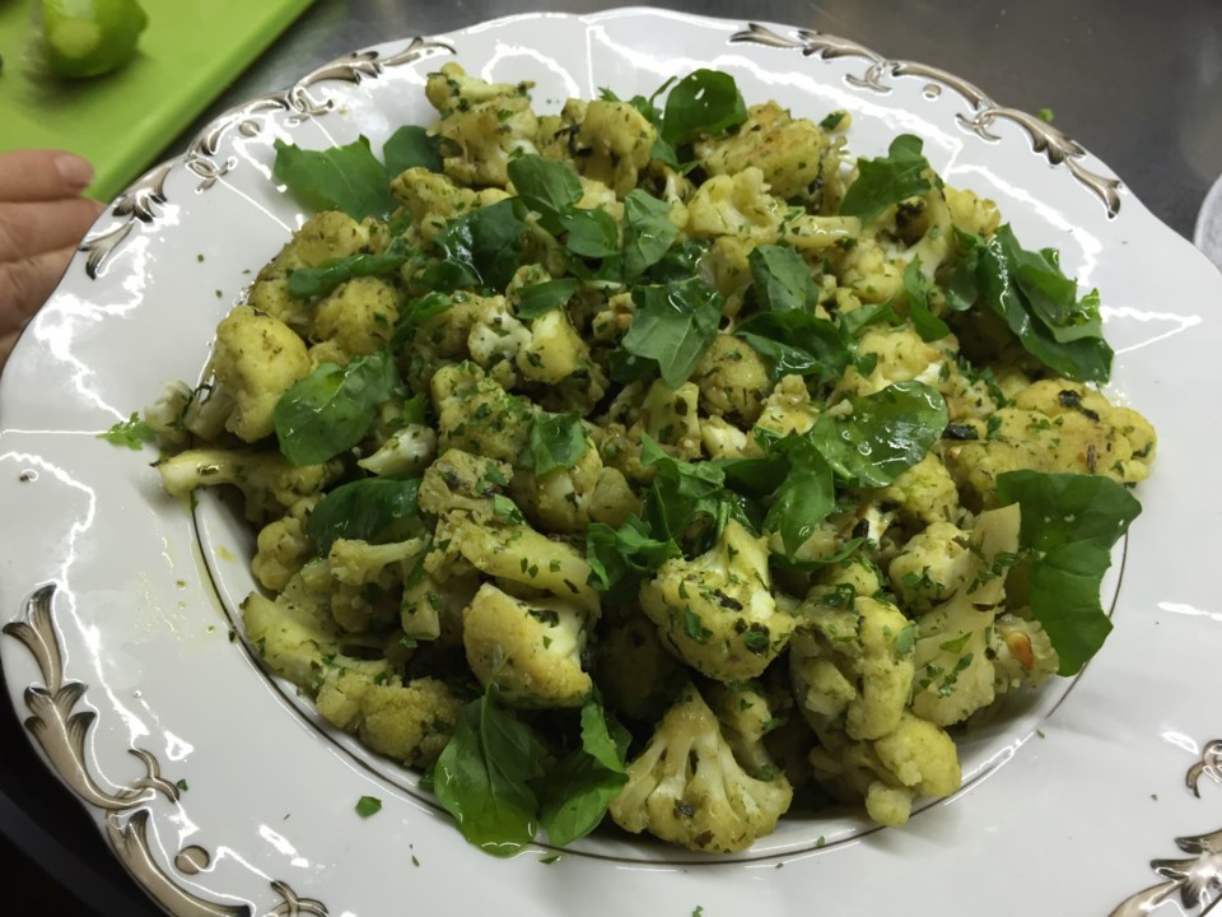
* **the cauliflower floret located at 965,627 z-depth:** 31.9 centimetres
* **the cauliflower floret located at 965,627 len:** 5.6 centimetres
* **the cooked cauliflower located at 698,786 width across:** 3.6 centimetres
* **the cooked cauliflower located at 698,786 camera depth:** 30.2 centimetres
